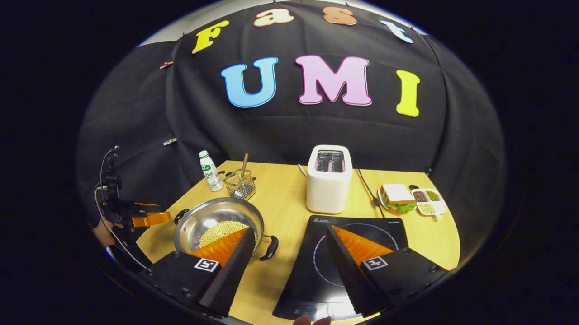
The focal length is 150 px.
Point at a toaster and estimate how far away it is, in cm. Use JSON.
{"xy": [329, 179], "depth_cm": 37.7}
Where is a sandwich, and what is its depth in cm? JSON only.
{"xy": [397, 197], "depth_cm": 38.1}
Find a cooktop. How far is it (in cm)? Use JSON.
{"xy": [325, 260], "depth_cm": 25.3}
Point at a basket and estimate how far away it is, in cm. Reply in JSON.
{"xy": [239, 185], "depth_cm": 53.7}
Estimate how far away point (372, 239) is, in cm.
27.7
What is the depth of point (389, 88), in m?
0.53
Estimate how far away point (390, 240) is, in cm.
25.5
